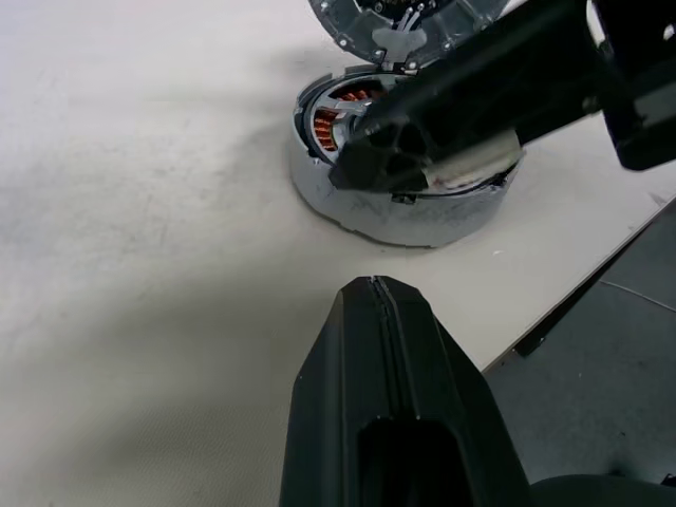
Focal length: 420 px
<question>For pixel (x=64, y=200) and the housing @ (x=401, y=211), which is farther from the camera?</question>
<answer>pixel (x=64, y=200)</answer>
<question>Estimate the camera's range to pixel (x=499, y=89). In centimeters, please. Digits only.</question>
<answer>9.4</answer>
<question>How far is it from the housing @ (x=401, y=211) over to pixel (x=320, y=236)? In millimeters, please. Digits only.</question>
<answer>39</answer>
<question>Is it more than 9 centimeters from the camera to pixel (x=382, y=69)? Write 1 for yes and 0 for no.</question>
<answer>1</answer>
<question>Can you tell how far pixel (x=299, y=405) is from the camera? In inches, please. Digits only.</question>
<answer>2.7</answer>
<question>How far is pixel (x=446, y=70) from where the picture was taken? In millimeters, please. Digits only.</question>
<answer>95</answer>
